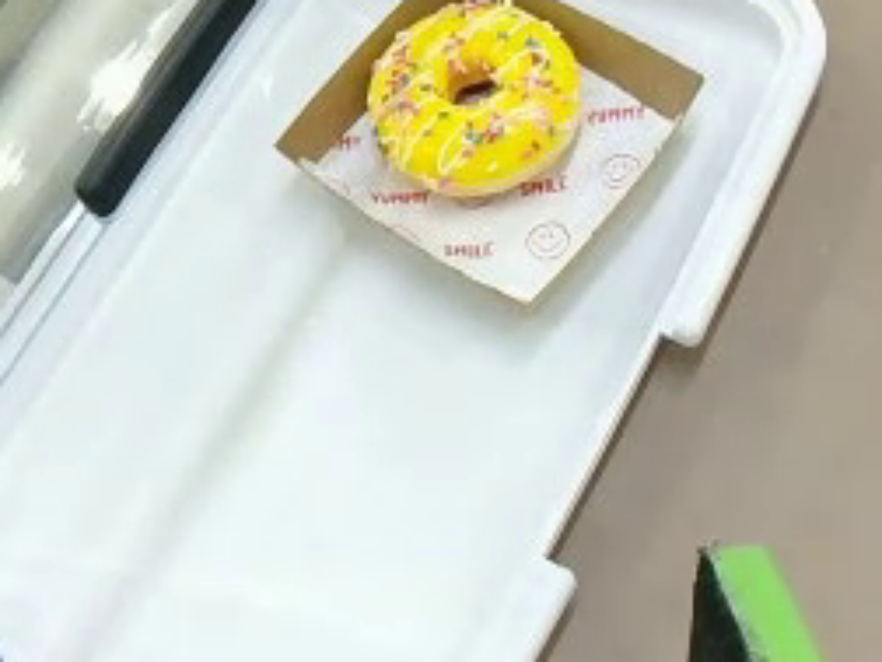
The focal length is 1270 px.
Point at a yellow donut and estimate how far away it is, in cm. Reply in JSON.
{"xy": [477, 92], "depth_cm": 54.9}
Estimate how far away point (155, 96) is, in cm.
37.4
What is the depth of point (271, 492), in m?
0.507
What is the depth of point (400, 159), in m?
0.537
